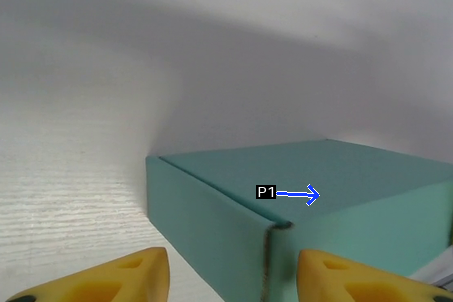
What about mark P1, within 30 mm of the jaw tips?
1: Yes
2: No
2: No
